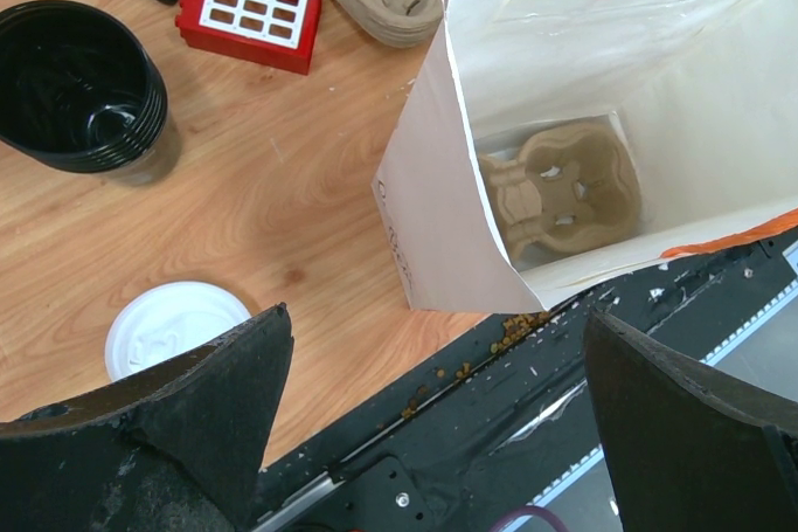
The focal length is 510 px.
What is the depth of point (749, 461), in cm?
6.9
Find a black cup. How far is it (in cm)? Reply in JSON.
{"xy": [66, 92], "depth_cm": 32.5}
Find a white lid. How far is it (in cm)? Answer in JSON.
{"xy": [186, 310], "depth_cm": 36.0}
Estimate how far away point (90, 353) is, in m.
0.37
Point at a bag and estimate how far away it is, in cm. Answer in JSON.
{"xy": [750, 76], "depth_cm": 29.3}
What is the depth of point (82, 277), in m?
0.37
